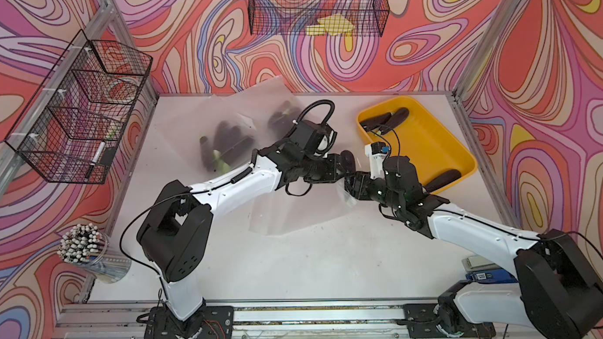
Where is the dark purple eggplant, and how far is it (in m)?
(206, 156), 1.019 m
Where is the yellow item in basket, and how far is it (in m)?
(332, 25), 0.927 m
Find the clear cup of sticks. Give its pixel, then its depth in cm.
(86, 246), 69.3 cm
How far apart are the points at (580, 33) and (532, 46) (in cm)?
13.1
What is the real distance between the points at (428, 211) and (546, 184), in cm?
44.9
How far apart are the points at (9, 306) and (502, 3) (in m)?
1.443
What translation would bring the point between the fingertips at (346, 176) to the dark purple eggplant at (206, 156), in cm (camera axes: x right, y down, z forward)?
-41.4, -3.4, 18.1
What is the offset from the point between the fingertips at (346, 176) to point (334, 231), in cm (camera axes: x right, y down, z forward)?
-2.3, 16.3, 5.6
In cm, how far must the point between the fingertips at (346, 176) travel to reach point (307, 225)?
18.9
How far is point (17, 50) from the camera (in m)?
0.651
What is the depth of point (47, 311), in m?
0.725
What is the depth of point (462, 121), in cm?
118.2
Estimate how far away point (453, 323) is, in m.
0.659
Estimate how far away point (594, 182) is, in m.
0.703
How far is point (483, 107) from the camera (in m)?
1.119
